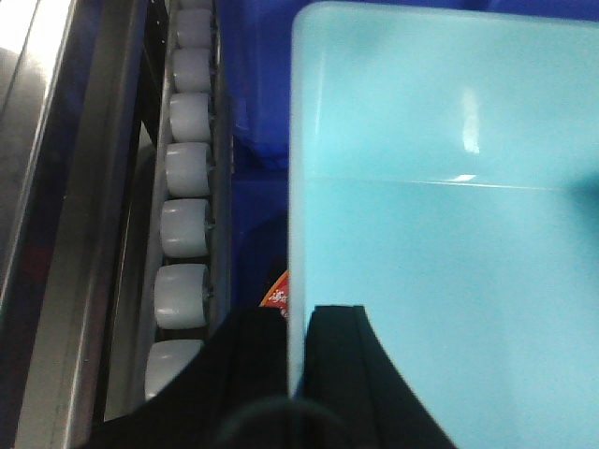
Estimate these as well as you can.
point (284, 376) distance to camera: 8.1 cm
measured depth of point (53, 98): 27.4 cm
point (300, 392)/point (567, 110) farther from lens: Point (567, 110)
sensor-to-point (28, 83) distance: 27.1 cm
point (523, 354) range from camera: 20.2 cm
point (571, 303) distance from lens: 21.4 cm
